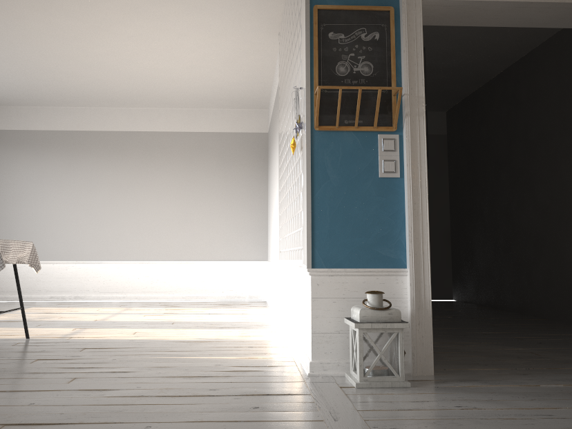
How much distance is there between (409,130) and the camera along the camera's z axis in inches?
141

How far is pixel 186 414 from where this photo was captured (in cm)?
262

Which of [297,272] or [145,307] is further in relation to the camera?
[145,307]

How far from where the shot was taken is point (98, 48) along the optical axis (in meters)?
6.75

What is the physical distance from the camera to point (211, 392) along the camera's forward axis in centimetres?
307

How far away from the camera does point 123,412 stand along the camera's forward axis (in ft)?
8.66

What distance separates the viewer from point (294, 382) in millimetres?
3323

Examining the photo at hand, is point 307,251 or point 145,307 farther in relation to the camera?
point 145,307

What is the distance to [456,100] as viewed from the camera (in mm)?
9167

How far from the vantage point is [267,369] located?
12.1ft

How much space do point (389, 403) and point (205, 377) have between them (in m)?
1.09

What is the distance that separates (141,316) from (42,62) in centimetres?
329

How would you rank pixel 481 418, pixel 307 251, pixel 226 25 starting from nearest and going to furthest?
pixel 481 418
pixel 307 251
pixel 226 25

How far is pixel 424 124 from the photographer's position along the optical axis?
363 cm

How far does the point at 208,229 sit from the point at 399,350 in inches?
257

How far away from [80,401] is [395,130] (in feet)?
7.36

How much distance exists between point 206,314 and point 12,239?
157 inches

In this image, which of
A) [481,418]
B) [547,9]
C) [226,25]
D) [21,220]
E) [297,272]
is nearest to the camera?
[481,418]

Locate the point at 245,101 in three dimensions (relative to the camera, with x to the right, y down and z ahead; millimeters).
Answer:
(-615, -1712, 9197)

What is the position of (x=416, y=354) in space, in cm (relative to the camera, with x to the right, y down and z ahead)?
(73, 78, 350)

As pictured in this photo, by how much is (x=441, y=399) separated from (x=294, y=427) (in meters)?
0.85

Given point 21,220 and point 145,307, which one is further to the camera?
point 21,220

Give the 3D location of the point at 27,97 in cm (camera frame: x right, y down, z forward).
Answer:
(-382, -173, 885)
